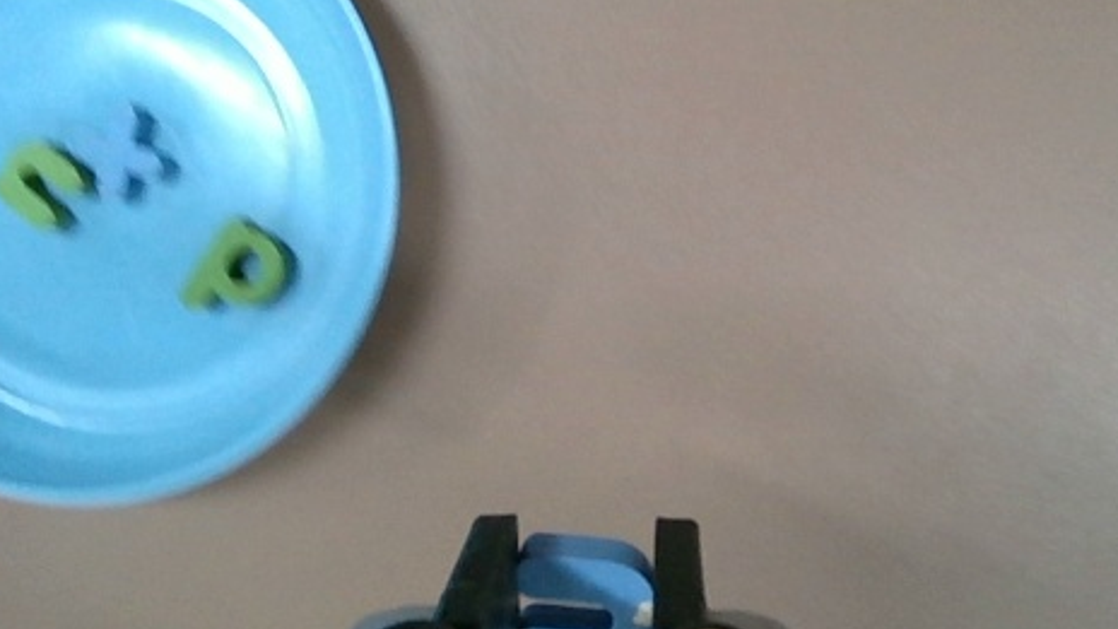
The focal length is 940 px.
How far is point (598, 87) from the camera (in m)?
0.296
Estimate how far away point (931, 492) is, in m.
0.301
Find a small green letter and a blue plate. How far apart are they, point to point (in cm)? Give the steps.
Small green letter: at (244, 268), depth ≈ 29.6 cm
Blue plate: at (133, 153), depth ≈ 29.2 cm
Difference in the image plane ≈ 5.0 cm
Depth difference = 29.6 - 29.2 = 0.4 cm
Total distance = √(difference in the image plane² + depth difference²) = √(5.0² + 0.4²) = 5.0 cm
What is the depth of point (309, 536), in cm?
30.6
